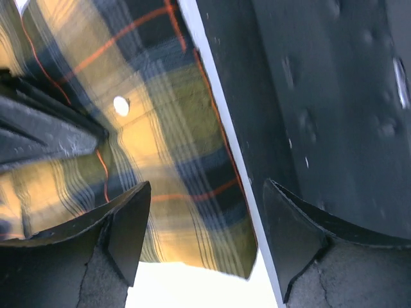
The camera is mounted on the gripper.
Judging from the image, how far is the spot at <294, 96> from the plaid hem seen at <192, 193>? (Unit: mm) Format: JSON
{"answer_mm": 88}

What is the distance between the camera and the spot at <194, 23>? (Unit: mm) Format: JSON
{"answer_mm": 160}

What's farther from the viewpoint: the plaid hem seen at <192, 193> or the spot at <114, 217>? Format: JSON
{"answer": "plaid hem seen at <192, 193>"}

